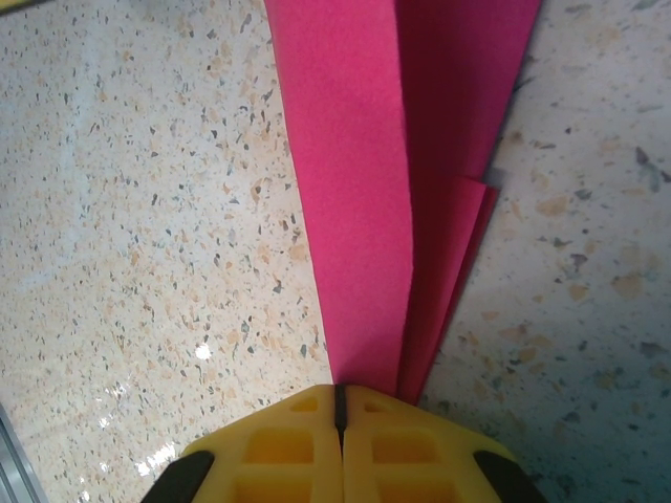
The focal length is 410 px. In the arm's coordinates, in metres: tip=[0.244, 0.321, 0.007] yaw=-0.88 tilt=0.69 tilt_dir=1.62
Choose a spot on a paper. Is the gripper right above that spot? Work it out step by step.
Paper: at (394, 88)
Spot straight below the gripper: (349, 403)
Gap right in the picture ≈ 0.019 m
Gap up in the picture ≈ 0.064 m
Picture right, in the arm's axes = (cos(yaw), sin(yaw)) = (cos(-0.88), sin(-0.88)) = (0.637, -0.771)
Picture up, in the arm's axes = (-sin(yaw), cos(yaw)) = (0.771, 0.637)
Move = gap right × picture right + gap up × picture up = 0.019 × (0.637, -0.771) + 0.064 × (0.771, 0.637) = (0.061, 0.026) m
New position = tip + move = (0.244, 0.321) + (0.061, 0.026) = (0.305, 0.347) m
Distance to move = √(0.061² + 0.026²) = 0.066 m
Lined up (within 0.02 m)? 0.066 ≥ 0.02, so no
